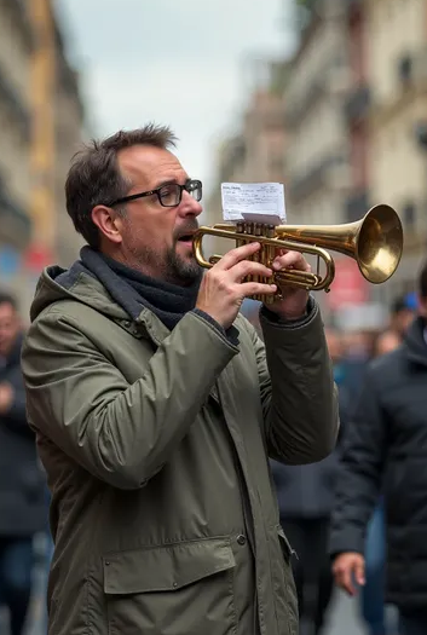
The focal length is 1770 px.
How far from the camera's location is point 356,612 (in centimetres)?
1241

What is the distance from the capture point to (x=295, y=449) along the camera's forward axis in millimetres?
4111

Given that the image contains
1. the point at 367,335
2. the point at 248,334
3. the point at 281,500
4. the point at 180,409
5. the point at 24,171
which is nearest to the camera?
the point at 180,409

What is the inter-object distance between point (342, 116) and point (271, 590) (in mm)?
61463

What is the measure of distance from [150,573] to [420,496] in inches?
104

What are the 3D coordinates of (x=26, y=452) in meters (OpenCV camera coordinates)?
(-1.03, 0.74, 9.67)

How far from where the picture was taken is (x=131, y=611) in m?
3.72

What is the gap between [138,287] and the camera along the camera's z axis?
4.00 metres

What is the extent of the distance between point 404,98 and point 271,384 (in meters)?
46.9

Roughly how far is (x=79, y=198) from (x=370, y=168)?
184 ft

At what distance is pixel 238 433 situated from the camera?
3.94m

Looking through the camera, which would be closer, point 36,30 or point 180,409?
point 180,409

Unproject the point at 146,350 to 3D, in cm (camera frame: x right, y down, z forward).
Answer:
(-15, 7, 393)

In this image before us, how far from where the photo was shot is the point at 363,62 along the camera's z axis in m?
61.6

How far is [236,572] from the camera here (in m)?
3.79

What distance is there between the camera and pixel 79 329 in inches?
153

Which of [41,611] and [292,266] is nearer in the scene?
[292,266]

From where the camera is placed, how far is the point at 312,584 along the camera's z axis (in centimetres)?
1060

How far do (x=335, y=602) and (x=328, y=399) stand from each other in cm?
923

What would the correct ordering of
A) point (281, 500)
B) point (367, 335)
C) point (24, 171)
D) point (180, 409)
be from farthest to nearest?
point (24, 171) → point (367, 335) → point (281, 500) → point (180, 409)

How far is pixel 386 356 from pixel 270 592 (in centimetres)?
283

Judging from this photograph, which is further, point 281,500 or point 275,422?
point 281,500

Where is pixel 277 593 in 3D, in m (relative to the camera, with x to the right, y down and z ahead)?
(0.14, 0.61, 3.87)
